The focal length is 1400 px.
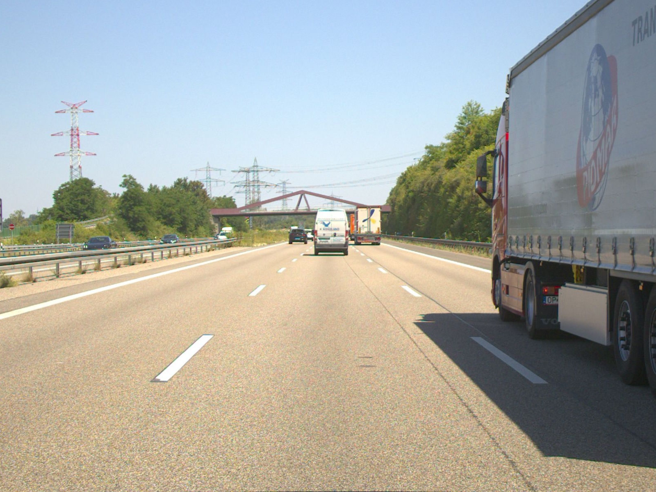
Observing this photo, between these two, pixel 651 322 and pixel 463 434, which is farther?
pixel 651 322

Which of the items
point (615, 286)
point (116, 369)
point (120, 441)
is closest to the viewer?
point (120, 441)

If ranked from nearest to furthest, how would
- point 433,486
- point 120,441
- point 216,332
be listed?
point 433,486 < point 120,441 < point 216,332

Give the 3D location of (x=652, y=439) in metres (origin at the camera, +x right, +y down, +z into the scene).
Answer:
(2.42, 1.44, 10.50)

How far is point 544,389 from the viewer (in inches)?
534

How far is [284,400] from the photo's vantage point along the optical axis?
41.3 ft

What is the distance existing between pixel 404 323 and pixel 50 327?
224 inches

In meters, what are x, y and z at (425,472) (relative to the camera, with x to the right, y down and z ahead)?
(0.62, 1.44, 8.96)

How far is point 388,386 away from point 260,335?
645cm

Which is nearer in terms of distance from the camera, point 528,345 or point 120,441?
point 120,441

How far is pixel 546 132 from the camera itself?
19.2 metres

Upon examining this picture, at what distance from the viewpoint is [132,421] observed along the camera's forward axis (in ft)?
36.8

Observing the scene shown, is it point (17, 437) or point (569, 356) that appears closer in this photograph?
point (17, 437)

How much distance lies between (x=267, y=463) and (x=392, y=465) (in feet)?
2.67

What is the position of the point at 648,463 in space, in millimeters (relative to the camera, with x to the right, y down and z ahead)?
(2132, 1437, 9349)

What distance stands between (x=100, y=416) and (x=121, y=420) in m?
0.35

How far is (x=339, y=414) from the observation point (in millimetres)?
11735

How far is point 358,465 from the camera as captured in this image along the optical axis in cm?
912

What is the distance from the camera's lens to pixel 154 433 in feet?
34.7

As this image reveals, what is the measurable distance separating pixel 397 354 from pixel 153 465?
851cm

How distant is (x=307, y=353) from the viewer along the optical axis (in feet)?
57.1

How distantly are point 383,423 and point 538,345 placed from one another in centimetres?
789

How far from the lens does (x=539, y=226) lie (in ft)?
63.5
